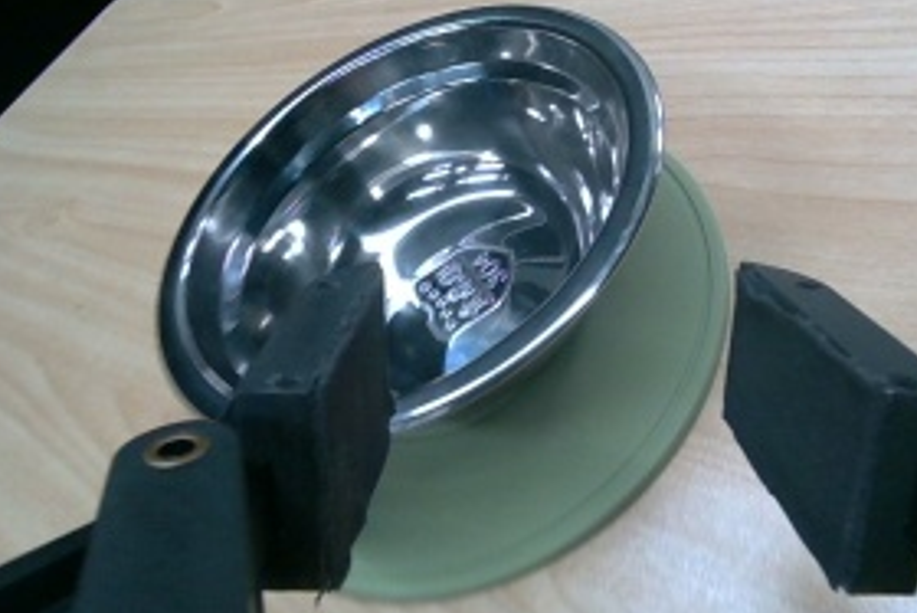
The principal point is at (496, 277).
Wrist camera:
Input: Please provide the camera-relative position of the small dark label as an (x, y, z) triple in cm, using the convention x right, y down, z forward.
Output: (-1.0, 0.4, 20.5)
